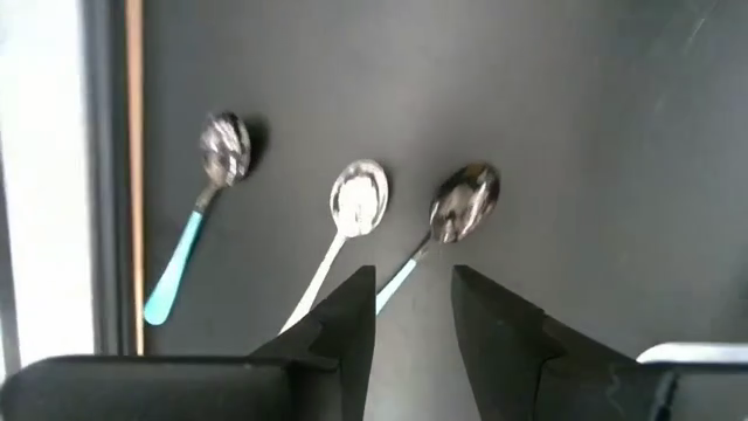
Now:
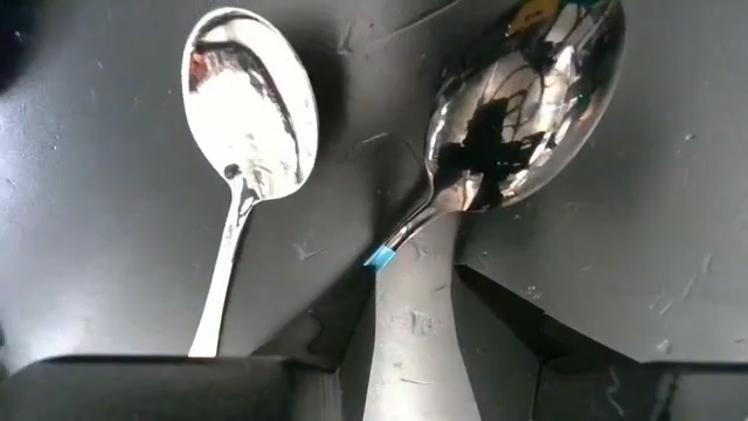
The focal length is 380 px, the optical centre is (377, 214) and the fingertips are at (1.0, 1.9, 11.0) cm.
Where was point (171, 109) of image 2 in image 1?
[316, 196]
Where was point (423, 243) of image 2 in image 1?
[426, 260]
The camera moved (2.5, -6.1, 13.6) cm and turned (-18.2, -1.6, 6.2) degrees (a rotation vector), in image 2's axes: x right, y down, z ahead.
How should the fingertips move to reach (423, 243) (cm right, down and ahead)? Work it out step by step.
Same point in image 1: (426, 260)
Lens distortion: small
With the camera's turn undone = (426, 260) rotated by (18.2, 1.6, -6.2) degrees = (436, 132)
Disparity in y = 132 - 243 = -111 px
Pixels from centre = 132 - 214 = -82 px
Depth = (focal length * move down - pixels from centre * move ahead) / disparity = (380 * (-6.1) - (-82) * 13.6) / (-111) = (-2318 - (-1115.2)) / (-111) = -1202.8 / (-111) = 10.8 cm
Right of the camera = (x - centre x) * depth / focal length = (423 - 377) * 10.8 / 380 = 1.3 cm
Down from the camera = (y - centre y) * depth / focal length = (243 - 214) * 10.8 / 380 = 0.8 cm
From the fingertips = (right, down, depth) - fingertips = (1.3, 0.8, 10.8) - (1.0, 1.9, 11.0) = (0.3, -1.1, -0.2) cm
If I closed now, would that point be between the fingertips? maybe
